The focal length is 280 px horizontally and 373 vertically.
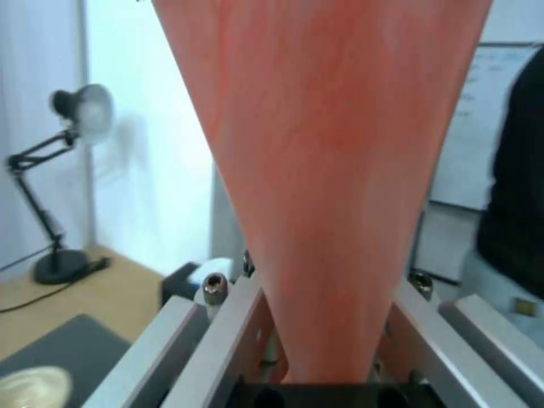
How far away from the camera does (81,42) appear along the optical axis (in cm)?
89.5

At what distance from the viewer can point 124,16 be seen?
2.688 ft

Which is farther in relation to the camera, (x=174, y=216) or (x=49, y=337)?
(x=174, y=216)

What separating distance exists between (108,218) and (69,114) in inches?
14.62

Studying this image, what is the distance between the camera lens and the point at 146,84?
0.83 m

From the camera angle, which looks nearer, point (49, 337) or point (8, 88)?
point (49, 337)

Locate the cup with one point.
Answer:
(323,170)

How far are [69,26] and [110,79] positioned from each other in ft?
0.60

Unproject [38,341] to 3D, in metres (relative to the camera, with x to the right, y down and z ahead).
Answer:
(-0.557, 0.247, 0.643)

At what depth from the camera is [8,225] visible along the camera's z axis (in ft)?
3.70

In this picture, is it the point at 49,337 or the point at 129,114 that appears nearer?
the point at 49,337

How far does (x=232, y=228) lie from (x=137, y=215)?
1.087 ft

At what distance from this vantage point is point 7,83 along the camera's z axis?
1065 millimetres

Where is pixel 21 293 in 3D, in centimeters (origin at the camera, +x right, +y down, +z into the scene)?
(-71.1, 19.2, 76.5)

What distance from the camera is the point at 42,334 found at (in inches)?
26.08

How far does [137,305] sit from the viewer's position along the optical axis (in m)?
0.80

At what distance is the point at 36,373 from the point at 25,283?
17.28 inches

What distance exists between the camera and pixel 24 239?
1190 mm
